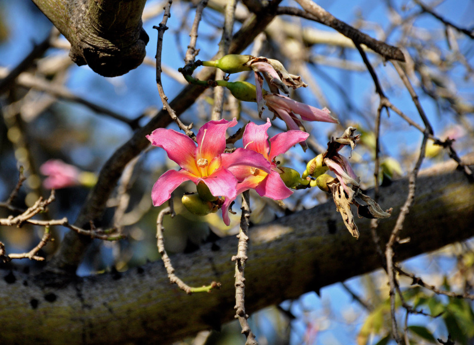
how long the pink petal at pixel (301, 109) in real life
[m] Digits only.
0.079
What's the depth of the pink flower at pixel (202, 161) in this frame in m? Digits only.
0.611
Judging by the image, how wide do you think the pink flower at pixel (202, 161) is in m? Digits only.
0.109
